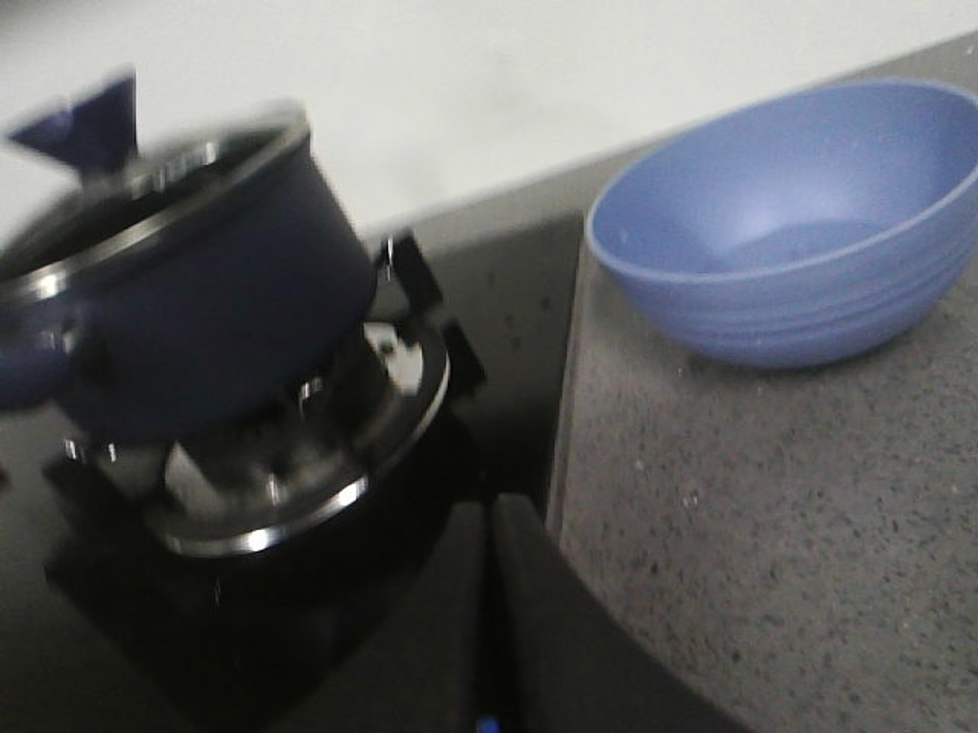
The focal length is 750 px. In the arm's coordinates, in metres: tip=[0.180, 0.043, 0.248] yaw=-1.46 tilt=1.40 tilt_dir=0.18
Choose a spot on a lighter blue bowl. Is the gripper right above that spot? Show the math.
Lighter blue bowl: at (799, 228)
Where the gripper would land: below the image
Gap right in the image: about 0.116 m
Gap up in the image: about 0.243 m
Image right, in the arm's axes = (cos(yaw), sin(yaw)) = (cos(-1.46), sin(-1.46)) = (0.111, -0.994)
Image up, in the arm's axes = (-sin(yaw), cos(yaw)) = (0.994, 0.111)
Move = gap right * image right + gap up * image up = 0.116 * (0.111, -0.994) + 0.243 * (0.994, 0.111) = (0.254, -0.088) m
Goal = tip + move = (0.180, 0.043) + (0.254, -0.088) = (0.434, -0.045) m
Length of the move = sqrt(0.254^2 + (-0.088)^2) = 0.269 m
Lined up (within 0.02 m)? 0.269 >= 0.02, so no
